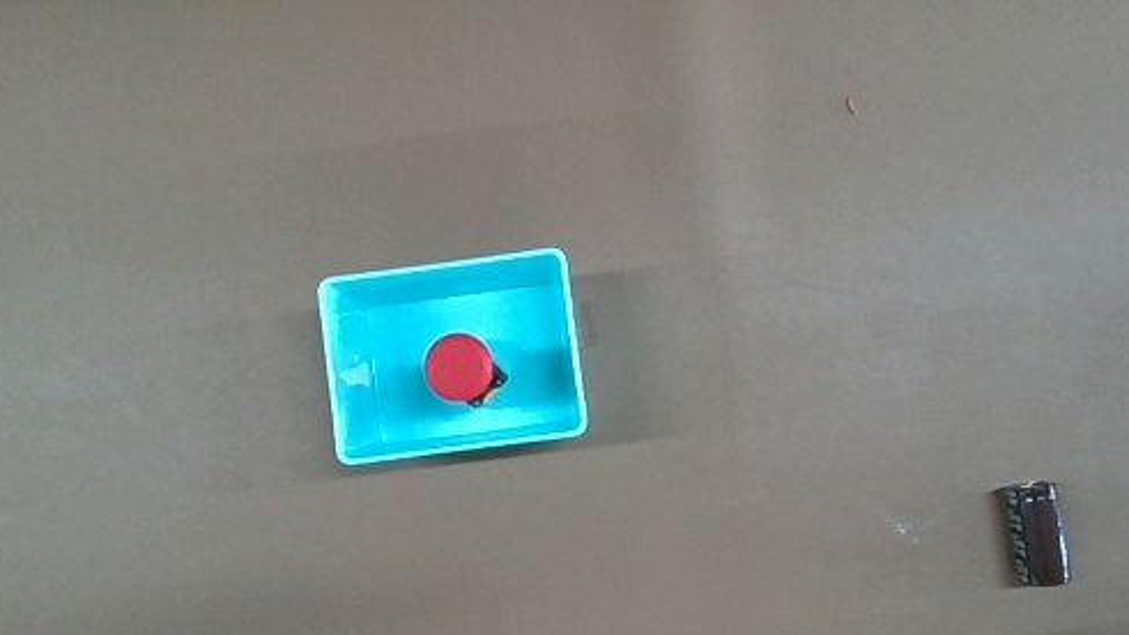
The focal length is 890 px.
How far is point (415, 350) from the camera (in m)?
0.580
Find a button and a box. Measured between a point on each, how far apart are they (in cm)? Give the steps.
Button: at (454, 369), depth ≈ 50.0 cm
Box: at (539, 383), depth ≈ 57.8 cm
Offset across the image ≈ 4.5 cm
Depth offset = 57.8 - 50.0 = 7.8 cm
Distance = √(offset across the image² + depth offset²) = √(4.5² + 7.8²) = 9.0 cm
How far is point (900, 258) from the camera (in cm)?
57.4
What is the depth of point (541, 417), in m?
0.577
